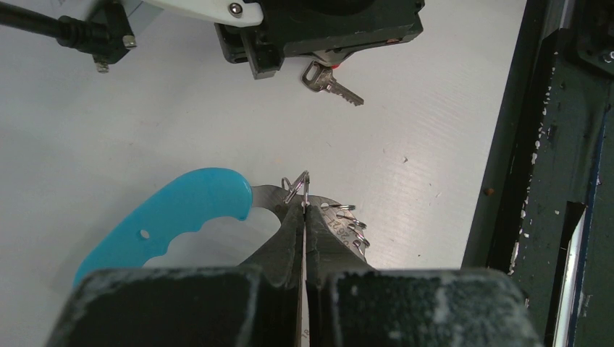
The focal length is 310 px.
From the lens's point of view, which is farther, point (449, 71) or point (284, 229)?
point (449, 71)

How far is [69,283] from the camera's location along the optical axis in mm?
190

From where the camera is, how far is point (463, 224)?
247 mm

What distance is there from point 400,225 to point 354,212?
0.04 meters

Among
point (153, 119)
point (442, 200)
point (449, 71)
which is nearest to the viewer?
point (153, 119)

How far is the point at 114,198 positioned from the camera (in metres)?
0.20

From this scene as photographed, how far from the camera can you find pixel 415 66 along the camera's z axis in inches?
10.55

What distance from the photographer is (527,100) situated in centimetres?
29.8

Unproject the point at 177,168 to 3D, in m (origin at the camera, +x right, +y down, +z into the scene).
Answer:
(-0.091, -0.005, 0.215)

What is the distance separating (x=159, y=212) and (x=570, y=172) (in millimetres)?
328

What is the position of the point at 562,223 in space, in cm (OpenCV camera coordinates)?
(21.4, 4.0, 26.1)

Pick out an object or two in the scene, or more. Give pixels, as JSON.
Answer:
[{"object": "keyring", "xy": [347, 219]}]

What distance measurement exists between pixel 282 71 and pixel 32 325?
230 mm

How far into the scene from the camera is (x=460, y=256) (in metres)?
0.24

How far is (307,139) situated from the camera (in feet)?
0.78

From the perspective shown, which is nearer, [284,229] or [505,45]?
[284,229]

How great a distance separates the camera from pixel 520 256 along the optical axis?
249 mm

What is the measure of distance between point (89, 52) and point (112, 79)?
4.40 inches
